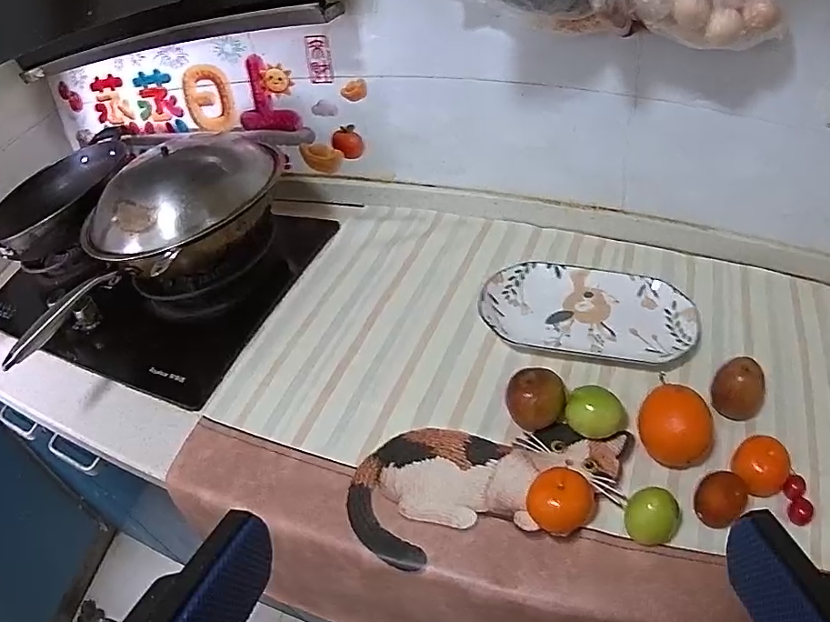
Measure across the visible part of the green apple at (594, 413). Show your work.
Real span ~ 6.3 cm
Edges: (572, 391), (615, 433)
Apparent span = sqrt((615 - 572)**2 + (433 - 391)**2) = 60 px
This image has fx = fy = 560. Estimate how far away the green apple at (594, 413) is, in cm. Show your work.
Distance from the camera = focal length * real span / apparent span = 560 * 6.3 / 60 = 58.8 cm
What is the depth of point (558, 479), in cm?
50.2
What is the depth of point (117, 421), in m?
0.600
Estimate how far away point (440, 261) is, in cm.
79.6
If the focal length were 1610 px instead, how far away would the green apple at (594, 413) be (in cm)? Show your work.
Distance from the camera = focal length * real span / apparent span = 1610 * 6.3 / 60 = 169.1 cm
